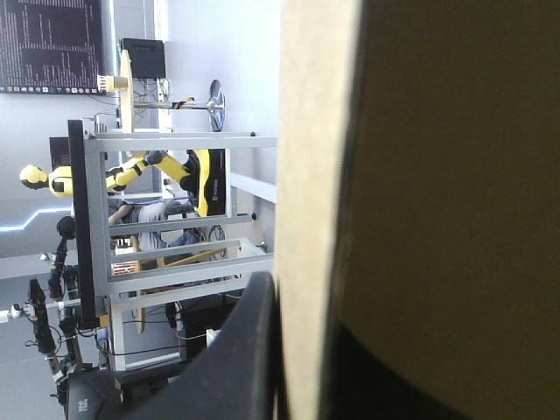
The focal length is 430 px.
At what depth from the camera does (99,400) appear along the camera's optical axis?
1.526 meters

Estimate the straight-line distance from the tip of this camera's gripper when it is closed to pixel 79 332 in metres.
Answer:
2.155

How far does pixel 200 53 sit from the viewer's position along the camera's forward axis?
4192 millimetres

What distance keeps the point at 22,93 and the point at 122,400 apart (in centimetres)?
501.6

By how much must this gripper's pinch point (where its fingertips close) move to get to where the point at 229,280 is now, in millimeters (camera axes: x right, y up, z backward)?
(-248, -453, -2152)

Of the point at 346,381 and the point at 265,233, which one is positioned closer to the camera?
the point at 346,381

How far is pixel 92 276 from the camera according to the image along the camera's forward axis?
1720mm

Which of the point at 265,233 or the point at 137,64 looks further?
the point at 137,64

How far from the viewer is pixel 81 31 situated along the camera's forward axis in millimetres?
5603

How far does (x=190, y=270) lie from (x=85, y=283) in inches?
17.54

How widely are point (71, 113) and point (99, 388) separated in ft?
15.593

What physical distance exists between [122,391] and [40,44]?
5216mm

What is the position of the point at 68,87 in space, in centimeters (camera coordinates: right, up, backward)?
(-268.3, 131.0, -563.8)

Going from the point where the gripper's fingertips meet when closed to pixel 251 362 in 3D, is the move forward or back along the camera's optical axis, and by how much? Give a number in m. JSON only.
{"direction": "back", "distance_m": 0.046}

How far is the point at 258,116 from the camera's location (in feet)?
9.947

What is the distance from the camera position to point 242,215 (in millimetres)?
3335

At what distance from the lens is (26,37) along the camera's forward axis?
210.84 inches

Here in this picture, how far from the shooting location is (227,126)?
3.660 metres

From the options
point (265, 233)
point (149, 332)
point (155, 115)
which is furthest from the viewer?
point (155, 115)

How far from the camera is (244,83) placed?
3.230 meters

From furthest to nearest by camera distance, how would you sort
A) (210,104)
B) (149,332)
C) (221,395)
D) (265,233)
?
(210,104) → (265,233) → (149,332) → (221,395)

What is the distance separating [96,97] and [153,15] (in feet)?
4.349

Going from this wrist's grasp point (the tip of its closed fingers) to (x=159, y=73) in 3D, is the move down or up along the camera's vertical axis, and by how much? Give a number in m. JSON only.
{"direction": "up", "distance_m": 1.484}

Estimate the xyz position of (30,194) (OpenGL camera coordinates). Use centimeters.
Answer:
(-289.1, -7.4, -512.8)

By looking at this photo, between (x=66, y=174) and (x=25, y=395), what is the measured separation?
1.651 m

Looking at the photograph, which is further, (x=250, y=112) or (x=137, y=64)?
(x=137, y=64)

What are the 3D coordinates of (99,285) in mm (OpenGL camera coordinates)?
(-719, -396, -1769)
